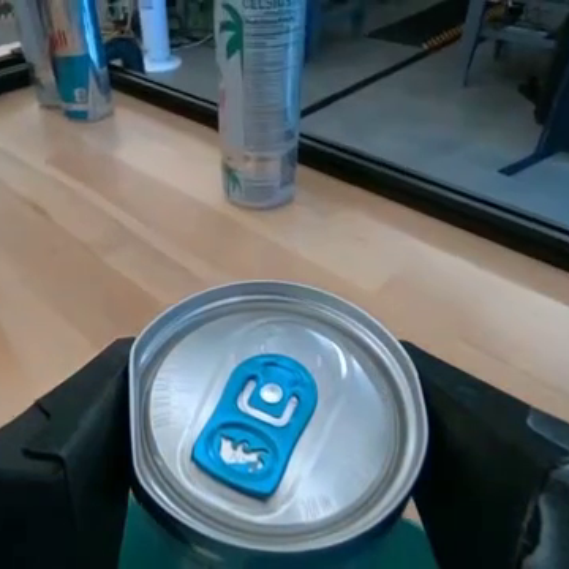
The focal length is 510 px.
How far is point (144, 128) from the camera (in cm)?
50.5
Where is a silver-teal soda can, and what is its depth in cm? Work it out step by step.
Location: (79, 71)
Opposite edges: (52, 63), (105, 53)
Span in pixels = √((105 − 52)² + (63 − 53)²) = 54 px
Real span ≈ 5.2 cm
Distance = focal length × real span / span in pixels = 510 × 5.2 / 54 = 49.1 cm
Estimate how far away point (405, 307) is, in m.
0.300
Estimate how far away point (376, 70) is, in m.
3.075
